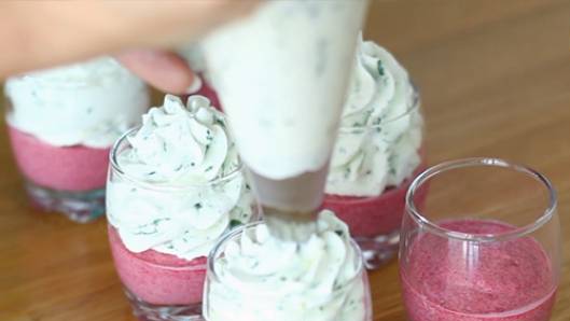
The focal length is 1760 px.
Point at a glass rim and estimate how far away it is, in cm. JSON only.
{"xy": [256, 223], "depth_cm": 63.5}
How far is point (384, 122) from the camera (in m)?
0.725
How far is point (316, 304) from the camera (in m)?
0.609
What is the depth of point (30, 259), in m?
0.751
